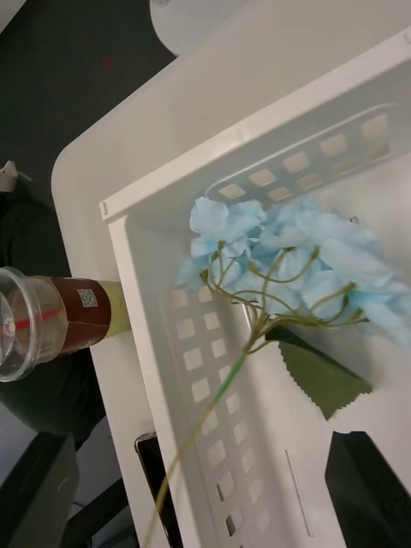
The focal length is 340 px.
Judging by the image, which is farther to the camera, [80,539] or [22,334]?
[80,539]

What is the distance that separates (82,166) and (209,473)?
1.242 feet

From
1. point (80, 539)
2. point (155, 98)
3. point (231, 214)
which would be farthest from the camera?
point (80, 539)

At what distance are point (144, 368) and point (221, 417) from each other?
85 millimetres

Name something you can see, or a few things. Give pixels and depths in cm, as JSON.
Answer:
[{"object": "plastic cup", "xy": [44, 321], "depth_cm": 26.9}]

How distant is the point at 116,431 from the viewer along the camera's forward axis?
1.343 ft

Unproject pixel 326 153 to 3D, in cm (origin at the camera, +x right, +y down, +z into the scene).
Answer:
(8.2, -8.1, 22.3)

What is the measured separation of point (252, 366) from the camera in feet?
1.033

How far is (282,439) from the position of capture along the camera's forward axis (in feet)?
0.988

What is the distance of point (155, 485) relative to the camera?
36.6 centimetres

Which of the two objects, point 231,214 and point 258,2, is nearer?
point 231,214

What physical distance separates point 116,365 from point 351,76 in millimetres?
366

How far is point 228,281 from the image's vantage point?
261mm

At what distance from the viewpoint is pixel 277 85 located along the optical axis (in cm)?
30.6

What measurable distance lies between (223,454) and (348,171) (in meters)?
0.245

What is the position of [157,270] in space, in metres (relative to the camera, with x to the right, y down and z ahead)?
(-0.037, -0.003, 0.270)

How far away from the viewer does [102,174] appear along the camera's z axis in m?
0.416

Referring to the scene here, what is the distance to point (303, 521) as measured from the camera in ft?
0.958
